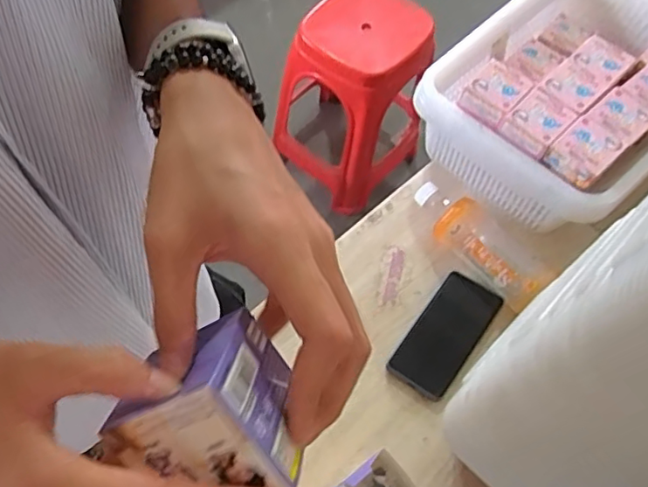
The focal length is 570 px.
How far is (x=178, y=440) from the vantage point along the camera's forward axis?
0.199 metres

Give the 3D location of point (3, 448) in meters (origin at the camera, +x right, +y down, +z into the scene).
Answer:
(-0.114, 0.072, 0.179)

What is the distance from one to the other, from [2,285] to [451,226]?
1.885 ft

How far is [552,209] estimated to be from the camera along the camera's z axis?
734 millimetres

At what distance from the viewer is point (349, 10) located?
61.75 inches

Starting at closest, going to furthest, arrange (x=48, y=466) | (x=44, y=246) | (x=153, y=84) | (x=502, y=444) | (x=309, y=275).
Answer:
(x=48, y=466) < (x=309, y=275) < (x=153, y=84) < (x=44, y=246) < (x=502, y=444)

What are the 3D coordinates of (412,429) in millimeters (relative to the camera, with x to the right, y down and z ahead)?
(102, 221, 671)

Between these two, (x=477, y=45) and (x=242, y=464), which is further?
(x=477, y=45)

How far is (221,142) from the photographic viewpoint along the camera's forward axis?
251mm

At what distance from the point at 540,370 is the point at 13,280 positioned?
1.109 ft

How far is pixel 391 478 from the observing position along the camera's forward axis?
59.9cm

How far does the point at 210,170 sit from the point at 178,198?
0.017 m

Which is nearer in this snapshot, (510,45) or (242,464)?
(242,464)

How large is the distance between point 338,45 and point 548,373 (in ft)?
4.000

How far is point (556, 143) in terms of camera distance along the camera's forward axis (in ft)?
2.318

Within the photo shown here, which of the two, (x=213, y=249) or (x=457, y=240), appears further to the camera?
(x=457, y=240)

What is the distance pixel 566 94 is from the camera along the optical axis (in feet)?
2.439

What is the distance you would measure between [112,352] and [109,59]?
0.607ft

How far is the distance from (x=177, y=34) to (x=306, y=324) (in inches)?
6.64

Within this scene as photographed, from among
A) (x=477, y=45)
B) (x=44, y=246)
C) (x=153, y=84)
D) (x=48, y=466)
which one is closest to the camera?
(x=48, y=466)

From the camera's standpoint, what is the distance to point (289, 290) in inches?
8.58

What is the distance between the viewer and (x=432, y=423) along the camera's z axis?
0.673 m

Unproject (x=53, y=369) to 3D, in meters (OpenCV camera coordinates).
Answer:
(-0.102, 0.047, 0.196)
